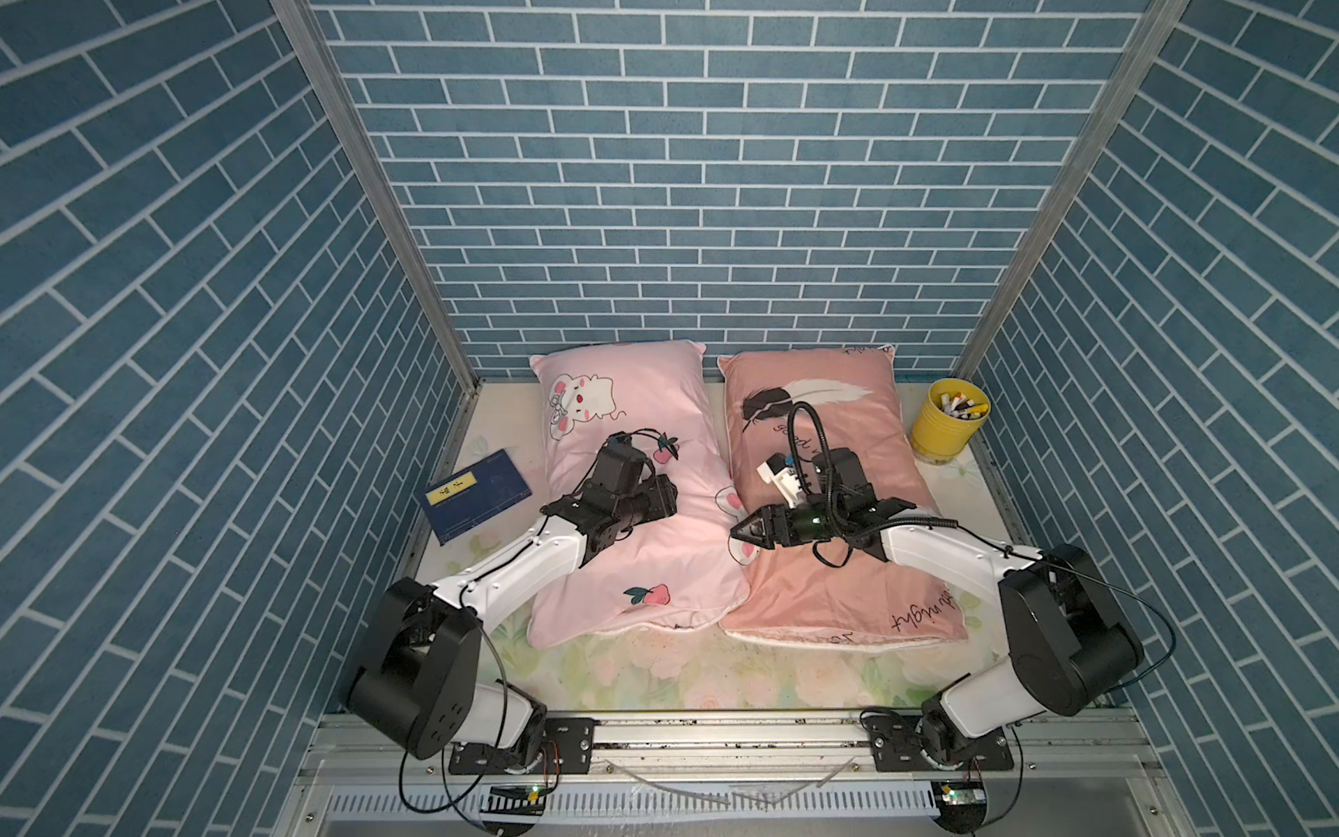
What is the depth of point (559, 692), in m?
0.802
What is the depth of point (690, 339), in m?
1.180
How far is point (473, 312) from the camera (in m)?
1.115
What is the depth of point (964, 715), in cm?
62.5
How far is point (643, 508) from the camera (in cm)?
77.3
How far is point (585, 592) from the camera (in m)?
0.816
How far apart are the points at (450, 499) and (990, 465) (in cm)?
115.4
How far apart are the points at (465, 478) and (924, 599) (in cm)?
89.3
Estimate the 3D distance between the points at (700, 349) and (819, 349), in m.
0.274
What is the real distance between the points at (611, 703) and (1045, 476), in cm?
88.0
